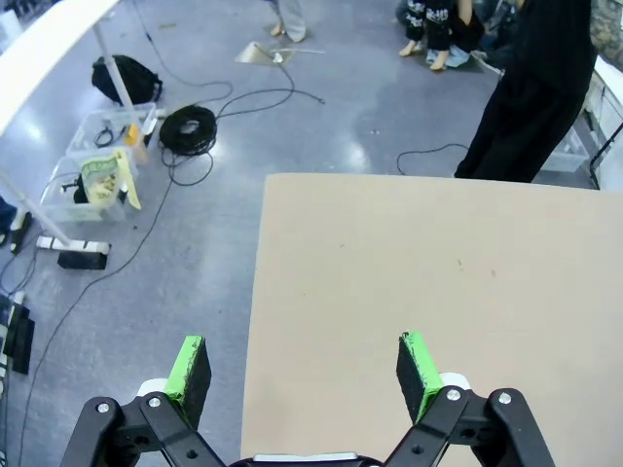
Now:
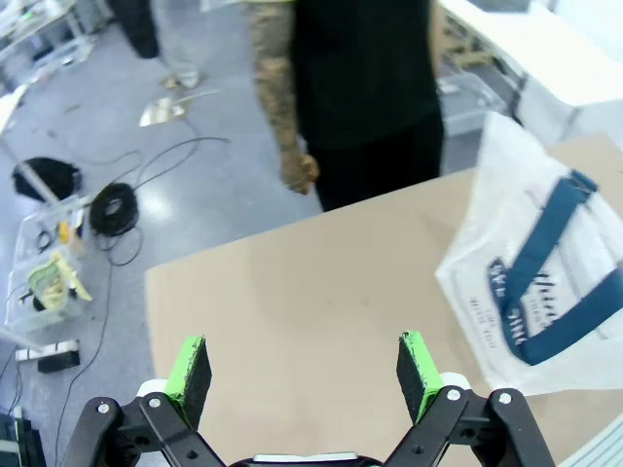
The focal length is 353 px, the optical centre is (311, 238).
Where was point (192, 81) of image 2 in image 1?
[298, 35]
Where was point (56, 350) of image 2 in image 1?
[84, 248]
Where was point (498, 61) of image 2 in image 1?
[590, 116]
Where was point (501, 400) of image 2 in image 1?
on the gripper
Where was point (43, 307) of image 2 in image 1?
[85, 201]
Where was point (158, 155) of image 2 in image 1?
[248, 92]
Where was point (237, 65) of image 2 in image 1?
[346, 35]
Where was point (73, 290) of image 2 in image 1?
[124, 193]
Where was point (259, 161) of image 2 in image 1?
[349, 129]
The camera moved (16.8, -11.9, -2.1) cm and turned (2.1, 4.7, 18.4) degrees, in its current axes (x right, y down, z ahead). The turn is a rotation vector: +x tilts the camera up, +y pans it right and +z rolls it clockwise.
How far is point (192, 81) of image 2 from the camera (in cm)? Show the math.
In image 1: (298, 35)
Lens distortion: too large to triangulate
Depth by eye ~ 249.5 cm
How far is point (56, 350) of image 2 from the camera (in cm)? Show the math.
In image 1: (84, 248)
Lens distortion: too large to triangulate
Depth by eye ~ 159.4 cm
